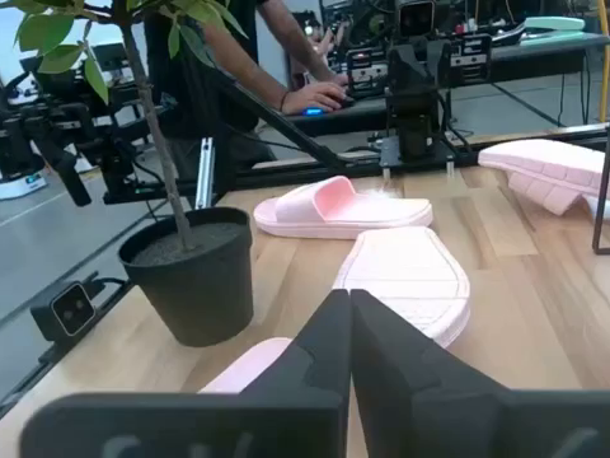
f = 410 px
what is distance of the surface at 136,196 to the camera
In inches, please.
~33.4 in
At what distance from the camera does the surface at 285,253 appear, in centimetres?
~53.1 cm
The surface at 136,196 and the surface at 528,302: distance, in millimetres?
~742 mm
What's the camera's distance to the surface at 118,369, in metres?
~0.381 m
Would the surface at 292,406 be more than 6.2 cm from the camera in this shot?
No
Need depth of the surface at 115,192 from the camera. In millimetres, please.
~849 mm
